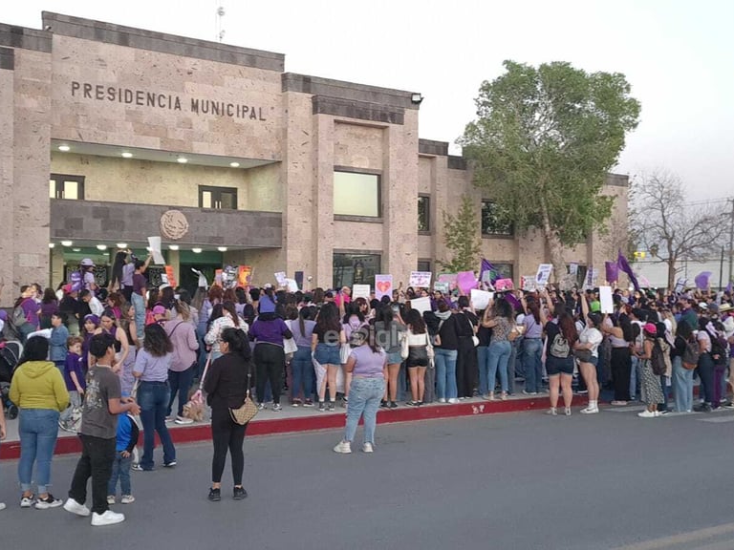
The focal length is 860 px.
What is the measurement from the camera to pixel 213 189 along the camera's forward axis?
30.6 m

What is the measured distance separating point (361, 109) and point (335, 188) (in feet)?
9.77

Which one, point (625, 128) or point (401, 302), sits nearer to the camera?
point (401, 302)

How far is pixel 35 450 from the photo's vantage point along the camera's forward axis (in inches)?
319

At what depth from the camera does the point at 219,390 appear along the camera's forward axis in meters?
8.56

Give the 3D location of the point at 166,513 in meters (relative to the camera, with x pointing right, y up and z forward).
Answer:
(-1.87, -2.23, 7.95)

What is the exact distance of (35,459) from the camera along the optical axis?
28.2ft

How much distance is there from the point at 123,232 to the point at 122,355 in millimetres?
17051

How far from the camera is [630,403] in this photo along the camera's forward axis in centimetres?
1718

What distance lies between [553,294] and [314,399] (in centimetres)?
795

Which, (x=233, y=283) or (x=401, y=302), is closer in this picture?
(x=401, y=302)

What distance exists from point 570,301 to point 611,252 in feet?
82.5

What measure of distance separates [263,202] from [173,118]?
4.82 metres

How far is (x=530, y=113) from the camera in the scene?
3760 centimetres

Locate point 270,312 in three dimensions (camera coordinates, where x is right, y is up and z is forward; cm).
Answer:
(-156, -61, 1387)

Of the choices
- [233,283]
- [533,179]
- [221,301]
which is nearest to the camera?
[221,301]

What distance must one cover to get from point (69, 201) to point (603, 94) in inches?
900

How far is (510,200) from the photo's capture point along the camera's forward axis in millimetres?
37140

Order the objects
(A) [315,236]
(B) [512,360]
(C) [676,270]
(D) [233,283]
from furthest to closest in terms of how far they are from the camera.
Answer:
(C) [676,270], (A) [315,236], (D) [233,283], (B) [512,360]

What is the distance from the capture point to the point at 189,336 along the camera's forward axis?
36.8ft

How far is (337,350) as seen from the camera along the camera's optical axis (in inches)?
557

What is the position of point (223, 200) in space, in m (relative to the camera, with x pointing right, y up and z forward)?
(-5.19, 2.67, 30.78)

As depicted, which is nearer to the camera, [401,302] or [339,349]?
[339,349]
